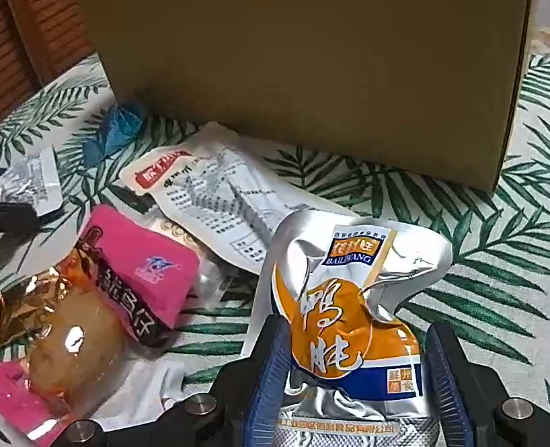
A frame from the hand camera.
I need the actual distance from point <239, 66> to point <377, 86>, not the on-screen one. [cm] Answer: 8.4 centimeters
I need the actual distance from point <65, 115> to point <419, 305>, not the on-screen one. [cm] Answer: 37.2 centimeters
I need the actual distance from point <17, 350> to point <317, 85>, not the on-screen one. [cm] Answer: 21.7 centimeters
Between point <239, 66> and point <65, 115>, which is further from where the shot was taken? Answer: Point <65, 115>
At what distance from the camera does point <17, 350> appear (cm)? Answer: 18.9 centimeters
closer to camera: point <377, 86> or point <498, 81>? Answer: Point <498, 81>
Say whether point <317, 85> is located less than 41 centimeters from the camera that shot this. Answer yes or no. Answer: Yes
